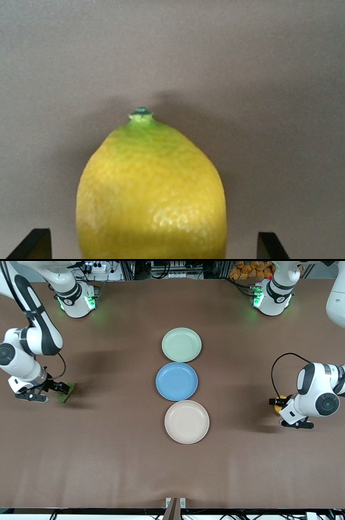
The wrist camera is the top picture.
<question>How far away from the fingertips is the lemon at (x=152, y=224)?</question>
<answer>The lemon at (x=152, y=224) sits 2.0 inches from the gripper's fingertips.</answer>
